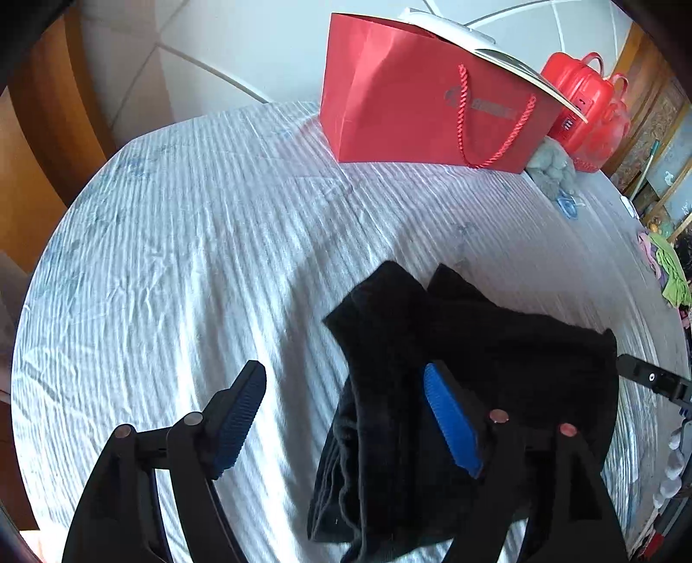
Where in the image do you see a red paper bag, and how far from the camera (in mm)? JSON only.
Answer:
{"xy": [433, 100], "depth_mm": 189}

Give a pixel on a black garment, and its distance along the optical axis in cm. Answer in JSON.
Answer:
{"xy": [467, 381], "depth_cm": 14.7}

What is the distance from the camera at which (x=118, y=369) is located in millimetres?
142

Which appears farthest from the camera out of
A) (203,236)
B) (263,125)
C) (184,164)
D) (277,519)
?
(263,125)

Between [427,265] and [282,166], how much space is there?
170 millimetres

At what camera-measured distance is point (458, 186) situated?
26.1 centimetres

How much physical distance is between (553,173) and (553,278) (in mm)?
224

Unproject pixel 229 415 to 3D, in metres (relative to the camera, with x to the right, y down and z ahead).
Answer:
(-0.036, 0.039, 0.075)

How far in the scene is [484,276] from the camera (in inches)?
8.28

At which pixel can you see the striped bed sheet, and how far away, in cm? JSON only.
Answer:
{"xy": [195, 243], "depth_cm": 19.4}

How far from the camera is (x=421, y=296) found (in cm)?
15.7

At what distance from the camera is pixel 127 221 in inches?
7.74

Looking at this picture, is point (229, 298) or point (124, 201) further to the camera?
point (124, 201)

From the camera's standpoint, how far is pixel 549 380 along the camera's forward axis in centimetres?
15.2

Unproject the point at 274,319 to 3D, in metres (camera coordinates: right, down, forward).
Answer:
(-0.045, 0.016, 0.174)

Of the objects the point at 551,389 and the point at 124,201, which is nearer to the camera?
the point at 551,389

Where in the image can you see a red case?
(584, 104)

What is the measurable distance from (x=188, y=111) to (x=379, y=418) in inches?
24.29

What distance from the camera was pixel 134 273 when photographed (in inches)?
6.93

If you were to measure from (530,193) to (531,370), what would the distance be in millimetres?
273

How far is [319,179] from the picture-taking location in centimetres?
23.8
